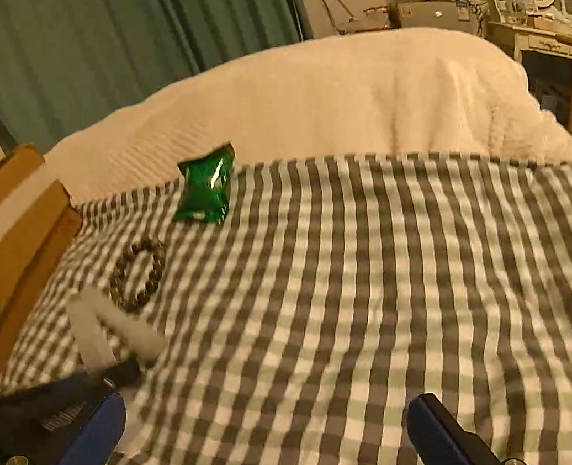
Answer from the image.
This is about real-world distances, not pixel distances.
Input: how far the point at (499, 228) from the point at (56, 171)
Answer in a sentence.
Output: The distance from the point at (499, 228) to the point at (56, 171) is 70.9cm.
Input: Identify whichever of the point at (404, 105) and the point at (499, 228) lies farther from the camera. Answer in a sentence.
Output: Checking the point at (404, 105) against the point at (499, 228), the farther from the camera turns out to be the point at (404, 105).
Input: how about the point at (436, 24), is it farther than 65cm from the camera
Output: Yes.
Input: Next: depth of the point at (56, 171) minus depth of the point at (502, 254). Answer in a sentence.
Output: The front-to-back separation from the point at (502, 254) back to the point at (56, 171) is 35.8cm.
